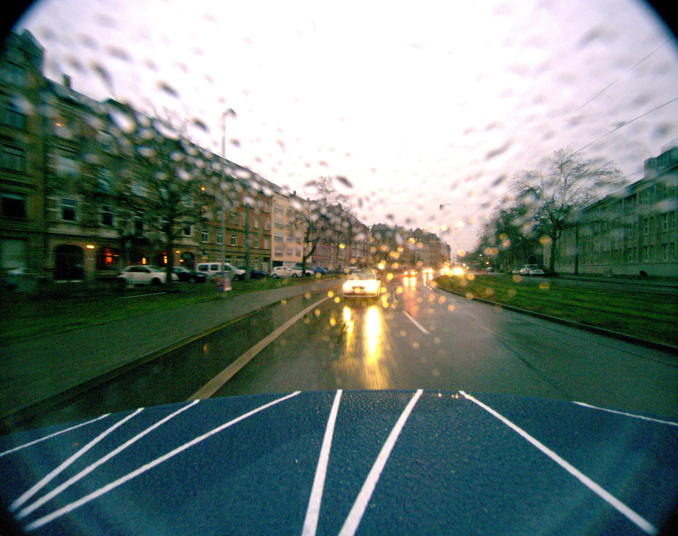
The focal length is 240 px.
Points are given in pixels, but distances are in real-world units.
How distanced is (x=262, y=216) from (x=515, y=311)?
40668mm

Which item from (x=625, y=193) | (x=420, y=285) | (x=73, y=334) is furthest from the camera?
(x=625, y=193)

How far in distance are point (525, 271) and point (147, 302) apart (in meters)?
53.9

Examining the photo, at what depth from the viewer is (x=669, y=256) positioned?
27153 mm

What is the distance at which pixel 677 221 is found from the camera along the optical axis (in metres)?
25.7

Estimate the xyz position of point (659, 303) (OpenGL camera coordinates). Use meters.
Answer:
(12.52, -1.29, -9.34)

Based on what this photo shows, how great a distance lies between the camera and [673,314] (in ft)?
24.0

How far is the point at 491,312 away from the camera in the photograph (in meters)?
8.41

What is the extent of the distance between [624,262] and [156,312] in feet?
176

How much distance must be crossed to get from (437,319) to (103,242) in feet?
100

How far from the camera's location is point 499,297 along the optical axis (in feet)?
37.4

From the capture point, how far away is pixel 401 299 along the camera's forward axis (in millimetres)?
12421

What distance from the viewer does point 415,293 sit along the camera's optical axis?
1497 centimetres

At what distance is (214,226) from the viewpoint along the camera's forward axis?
33524 millimetres

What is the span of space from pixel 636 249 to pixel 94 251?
6353 centimetres

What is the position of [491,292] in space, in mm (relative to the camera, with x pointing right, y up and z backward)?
(8682, -1245, -13682)

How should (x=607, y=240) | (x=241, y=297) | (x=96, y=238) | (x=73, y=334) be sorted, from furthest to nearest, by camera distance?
(x=607, y=240)
(x=96, y=238)
(x=241, y=297)
(x=73, y=334)

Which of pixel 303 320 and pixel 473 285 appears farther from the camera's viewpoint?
pixel 473 285

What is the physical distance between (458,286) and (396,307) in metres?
10.2

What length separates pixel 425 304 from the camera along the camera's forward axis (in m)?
10.5

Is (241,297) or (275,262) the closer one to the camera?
(241,297)

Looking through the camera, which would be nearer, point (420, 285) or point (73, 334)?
point (73, 334)

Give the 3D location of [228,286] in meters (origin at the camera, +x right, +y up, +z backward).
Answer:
(-5.26, -0.73, -11.21)
